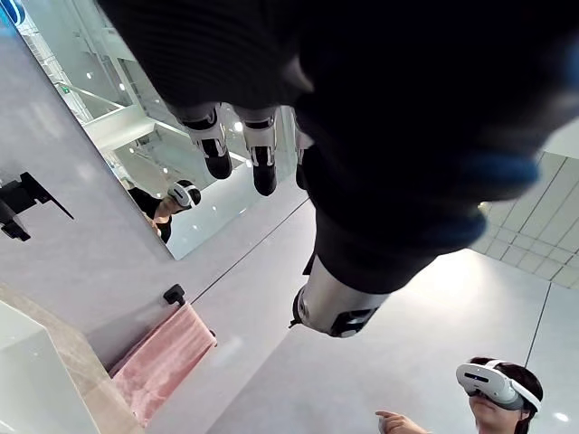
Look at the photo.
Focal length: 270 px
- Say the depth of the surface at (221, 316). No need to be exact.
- 99 cm
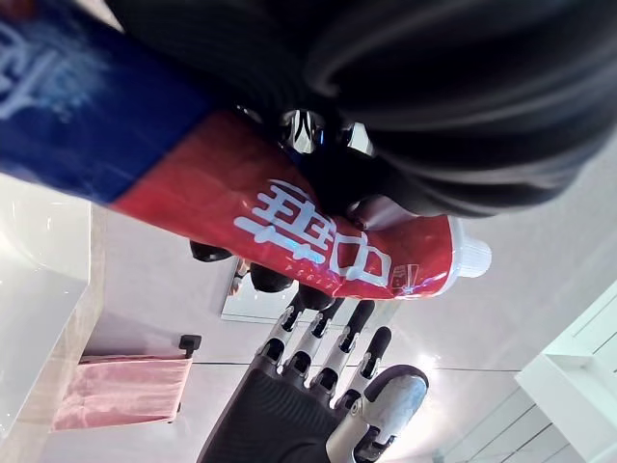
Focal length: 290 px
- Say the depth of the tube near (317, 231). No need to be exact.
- 9 cm
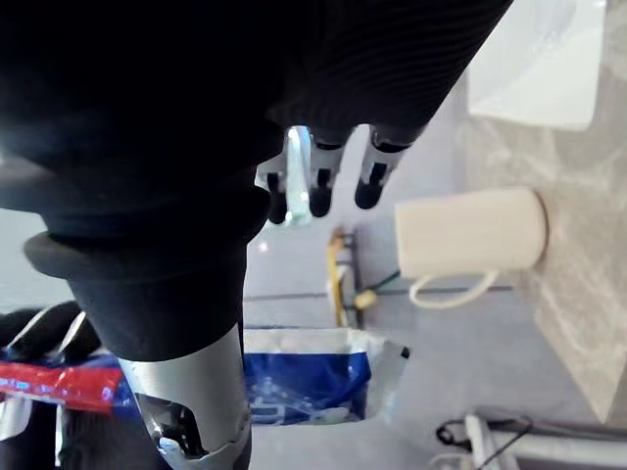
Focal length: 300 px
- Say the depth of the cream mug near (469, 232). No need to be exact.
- 28 cm
